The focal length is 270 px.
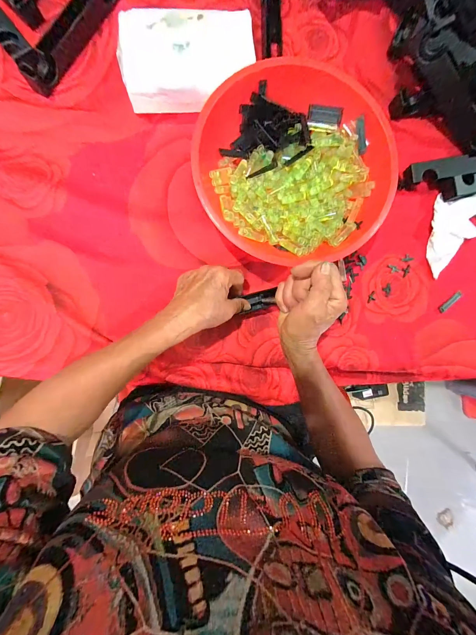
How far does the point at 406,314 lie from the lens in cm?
40.3

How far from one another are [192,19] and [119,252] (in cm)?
29.7

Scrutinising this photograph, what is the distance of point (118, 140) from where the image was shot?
1.204 ft

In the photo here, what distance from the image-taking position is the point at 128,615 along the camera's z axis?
0.140m

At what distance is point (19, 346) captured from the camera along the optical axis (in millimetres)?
346

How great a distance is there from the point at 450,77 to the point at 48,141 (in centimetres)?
55.7

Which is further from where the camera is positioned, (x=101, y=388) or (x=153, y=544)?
(x=101, y=388)

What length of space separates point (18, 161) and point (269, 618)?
20.30 inches

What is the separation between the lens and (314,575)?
0.176 m

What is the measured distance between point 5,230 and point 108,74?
26.2cm

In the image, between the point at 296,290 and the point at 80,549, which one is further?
the point at 296,290

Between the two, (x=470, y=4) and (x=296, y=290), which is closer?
(x=296, y=290)

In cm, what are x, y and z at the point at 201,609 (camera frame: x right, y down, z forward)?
(-2.0, 16.0, 14.5)

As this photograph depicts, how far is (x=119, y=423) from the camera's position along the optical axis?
1.226 feet

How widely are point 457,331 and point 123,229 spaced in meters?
0.520

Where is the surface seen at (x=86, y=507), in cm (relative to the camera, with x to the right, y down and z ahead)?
(-11.2, 14.1, 19.7)

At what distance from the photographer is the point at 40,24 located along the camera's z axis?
37.0 cm

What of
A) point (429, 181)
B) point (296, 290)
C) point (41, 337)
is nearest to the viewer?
point (296, 290)

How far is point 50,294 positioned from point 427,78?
0.604 meters

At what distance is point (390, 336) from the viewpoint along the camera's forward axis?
0.400m

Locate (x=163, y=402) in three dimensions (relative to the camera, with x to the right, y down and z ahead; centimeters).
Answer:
(-10.4, 12.0, 37.4)

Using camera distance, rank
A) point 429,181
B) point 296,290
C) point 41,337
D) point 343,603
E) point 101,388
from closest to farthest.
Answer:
point 343,603 → point 101,388 → point 296,290 → point 41,337 → point 429,181

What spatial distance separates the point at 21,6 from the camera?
359 mm
